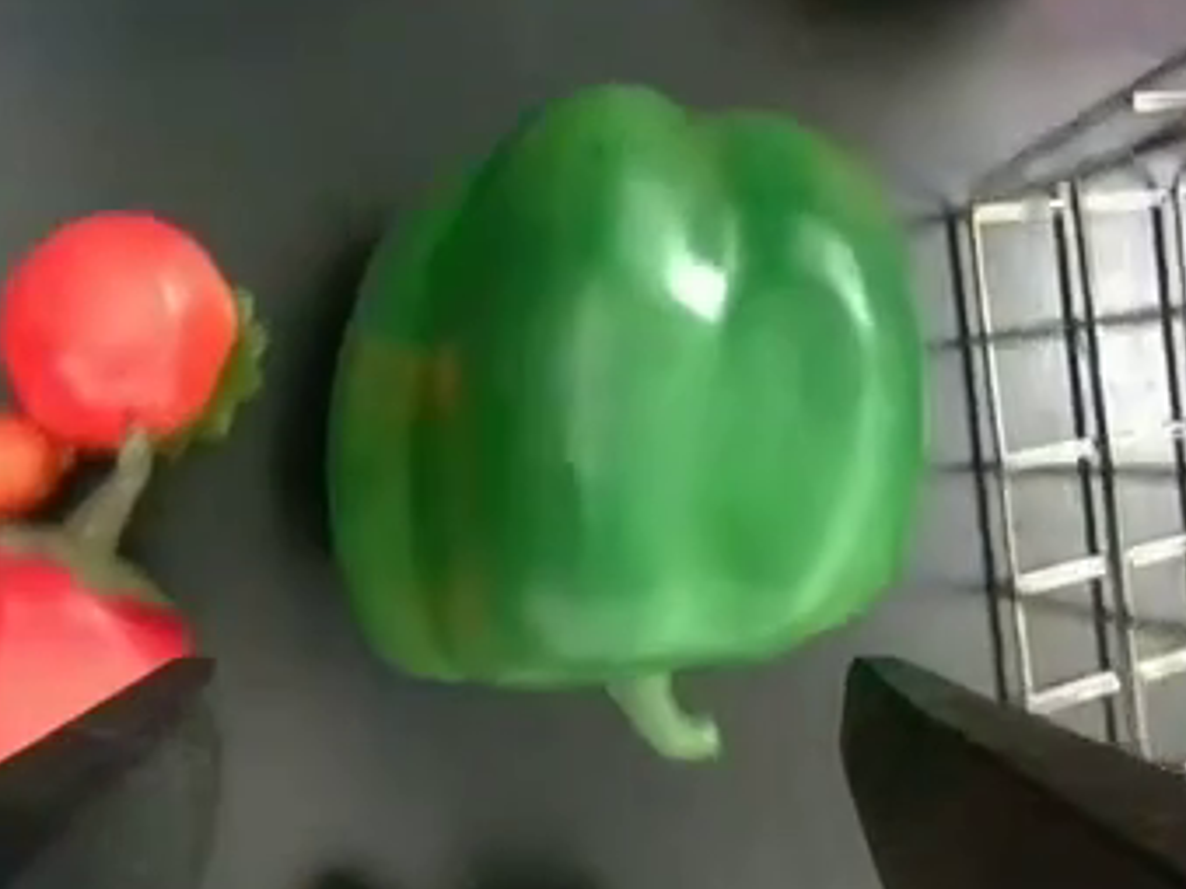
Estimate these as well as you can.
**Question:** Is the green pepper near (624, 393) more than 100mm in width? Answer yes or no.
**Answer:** No

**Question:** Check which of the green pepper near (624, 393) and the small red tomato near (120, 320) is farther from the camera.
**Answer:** The small red tomato

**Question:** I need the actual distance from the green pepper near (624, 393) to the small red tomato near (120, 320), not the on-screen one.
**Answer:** 2.7in

